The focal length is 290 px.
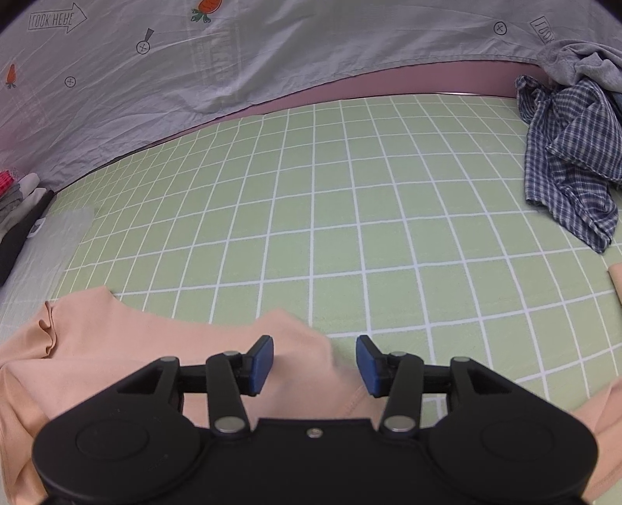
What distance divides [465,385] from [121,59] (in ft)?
1.911

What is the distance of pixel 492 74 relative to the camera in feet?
1.078

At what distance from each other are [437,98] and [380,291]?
0.343m

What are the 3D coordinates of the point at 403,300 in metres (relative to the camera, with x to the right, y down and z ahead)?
(0.057, 0.021, 0.186)

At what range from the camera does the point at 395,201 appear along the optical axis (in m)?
0.239

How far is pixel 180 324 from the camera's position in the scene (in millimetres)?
202

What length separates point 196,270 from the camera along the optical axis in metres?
0.234

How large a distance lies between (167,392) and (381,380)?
0.215 ft

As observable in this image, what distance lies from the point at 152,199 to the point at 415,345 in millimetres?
340

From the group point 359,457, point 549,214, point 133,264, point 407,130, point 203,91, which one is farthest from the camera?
point 203,91

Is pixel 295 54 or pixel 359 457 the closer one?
pixel 359 457

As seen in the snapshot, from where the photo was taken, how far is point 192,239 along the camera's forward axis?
25.9 centimetres

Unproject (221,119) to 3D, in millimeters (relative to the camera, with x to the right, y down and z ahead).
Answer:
(-155, -240, 404)

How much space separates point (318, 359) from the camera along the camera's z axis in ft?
0.497

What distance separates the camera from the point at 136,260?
0.853 ft

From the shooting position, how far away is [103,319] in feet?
0.712

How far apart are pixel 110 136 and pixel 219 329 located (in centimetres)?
51.2

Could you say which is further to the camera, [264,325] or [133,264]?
[133,264]

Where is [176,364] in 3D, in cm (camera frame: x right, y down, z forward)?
(-4.6, 3.1, 8.2)

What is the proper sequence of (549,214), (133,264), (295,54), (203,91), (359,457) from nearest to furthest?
(359,457), (549,214), (133,264), (295,54), (203,91)

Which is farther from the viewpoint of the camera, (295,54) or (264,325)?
(295,54)

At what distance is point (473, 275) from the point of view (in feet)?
0.611

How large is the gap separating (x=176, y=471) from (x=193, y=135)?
480 mm
